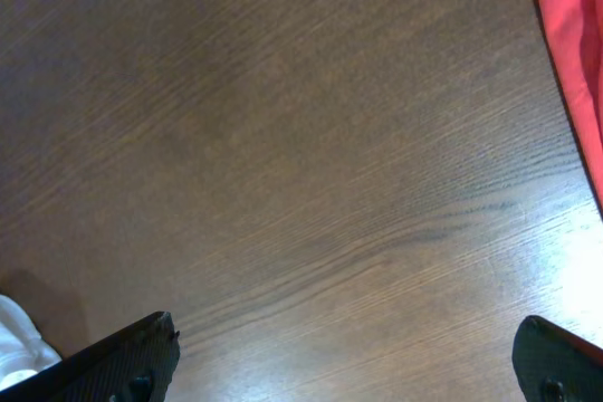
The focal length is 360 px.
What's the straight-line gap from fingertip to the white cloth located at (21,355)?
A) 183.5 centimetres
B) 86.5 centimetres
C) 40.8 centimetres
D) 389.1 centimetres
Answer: C
